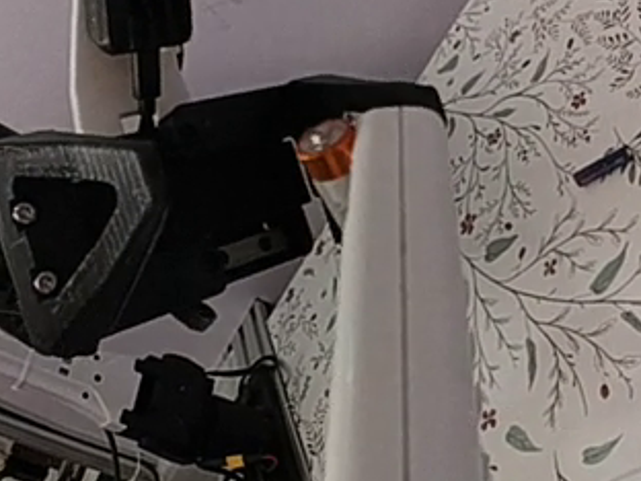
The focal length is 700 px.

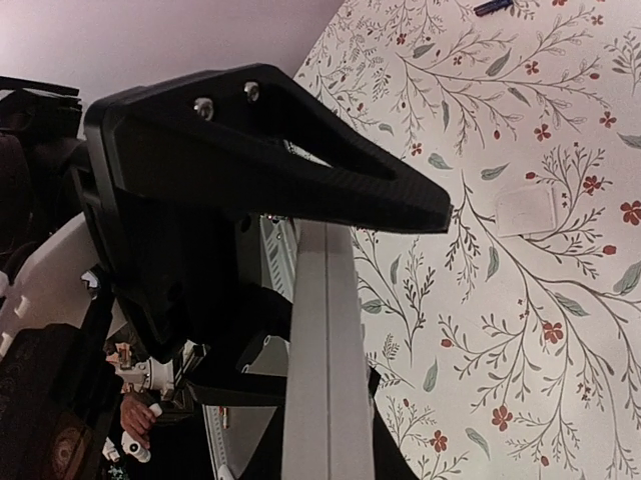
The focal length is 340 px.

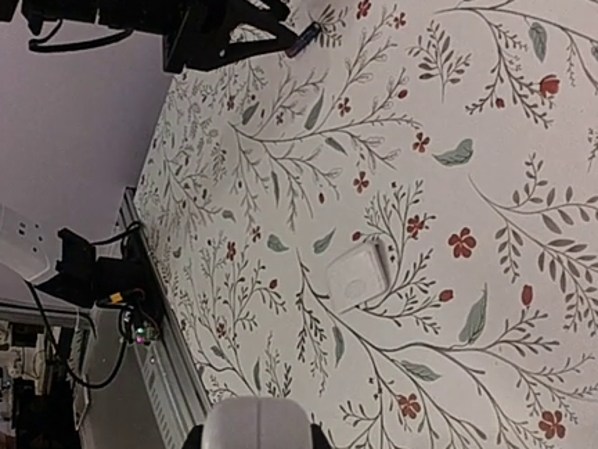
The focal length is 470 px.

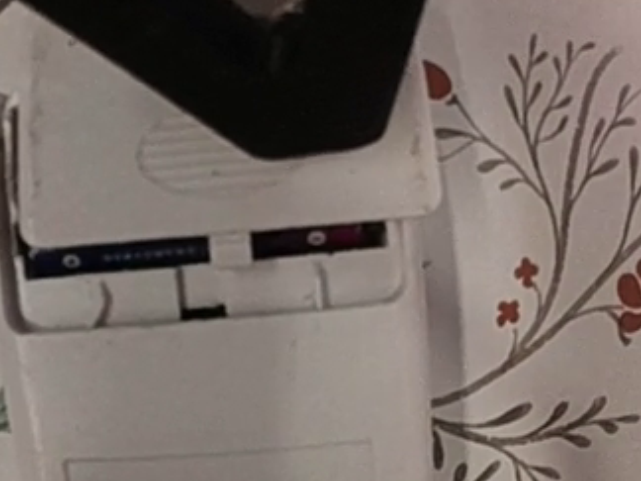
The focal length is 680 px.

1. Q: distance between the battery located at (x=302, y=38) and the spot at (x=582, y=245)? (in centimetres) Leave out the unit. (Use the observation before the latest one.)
28.2
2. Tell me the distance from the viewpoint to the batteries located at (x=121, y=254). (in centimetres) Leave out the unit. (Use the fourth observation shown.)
7.5
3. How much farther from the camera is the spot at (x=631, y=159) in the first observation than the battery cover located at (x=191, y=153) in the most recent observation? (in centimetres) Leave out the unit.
32.3
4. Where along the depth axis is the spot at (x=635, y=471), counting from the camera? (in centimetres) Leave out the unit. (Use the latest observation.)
10.1
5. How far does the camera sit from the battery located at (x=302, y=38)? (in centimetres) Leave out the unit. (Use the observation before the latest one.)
37.9
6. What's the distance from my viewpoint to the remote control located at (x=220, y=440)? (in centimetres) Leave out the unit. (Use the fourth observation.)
7.7
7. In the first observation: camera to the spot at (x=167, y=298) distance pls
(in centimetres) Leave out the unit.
22.7
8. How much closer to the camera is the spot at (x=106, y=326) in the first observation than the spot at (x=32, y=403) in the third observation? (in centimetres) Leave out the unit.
305.5
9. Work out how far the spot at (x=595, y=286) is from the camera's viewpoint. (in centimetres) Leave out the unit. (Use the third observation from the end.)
17.0
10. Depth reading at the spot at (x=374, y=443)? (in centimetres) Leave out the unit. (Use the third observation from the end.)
6.7
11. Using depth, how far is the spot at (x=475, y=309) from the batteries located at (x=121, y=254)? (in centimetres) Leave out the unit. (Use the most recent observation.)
5.2
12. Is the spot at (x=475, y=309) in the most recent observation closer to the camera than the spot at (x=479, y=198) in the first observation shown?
yep
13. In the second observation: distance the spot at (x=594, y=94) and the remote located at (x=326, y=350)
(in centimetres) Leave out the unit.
26.1
